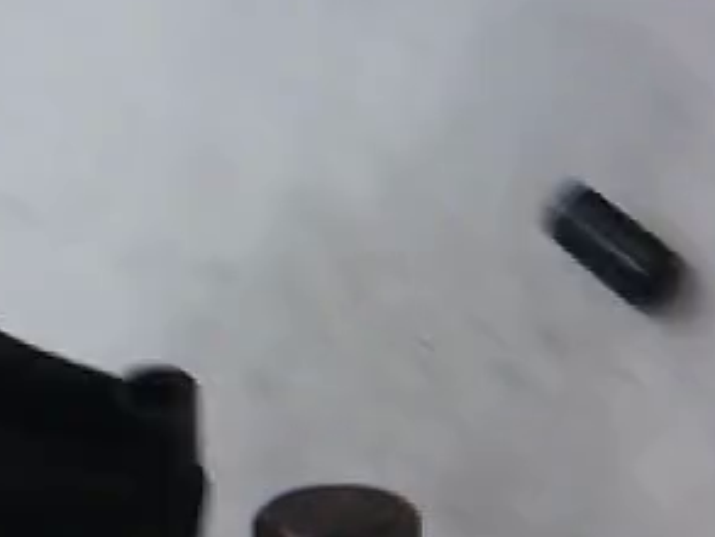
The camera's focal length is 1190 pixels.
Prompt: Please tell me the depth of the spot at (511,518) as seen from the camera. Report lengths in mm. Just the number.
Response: 299

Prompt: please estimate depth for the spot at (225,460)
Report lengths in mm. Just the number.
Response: 352

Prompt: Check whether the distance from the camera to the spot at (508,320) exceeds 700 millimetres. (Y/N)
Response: N

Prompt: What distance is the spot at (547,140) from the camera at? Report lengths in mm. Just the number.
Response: 330

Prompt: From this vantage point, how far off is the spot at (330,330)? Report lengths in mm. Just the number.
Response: 347

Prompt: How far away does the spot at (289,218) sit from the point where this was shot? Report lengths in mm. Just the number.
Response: 370

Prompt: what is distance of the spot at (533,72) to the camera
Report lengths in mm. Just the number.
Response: 340

